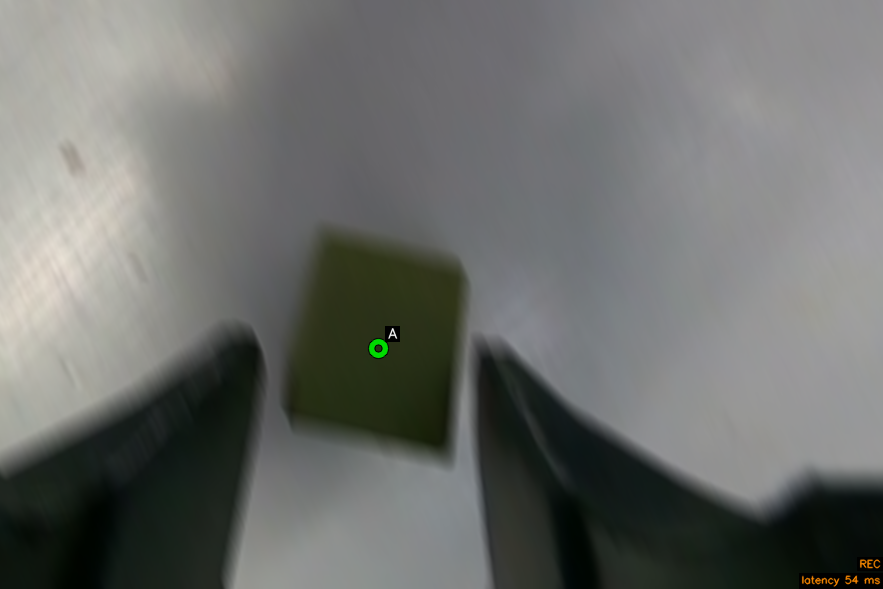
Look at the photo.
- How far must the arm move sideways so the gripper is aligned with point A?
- Right 3 mm.
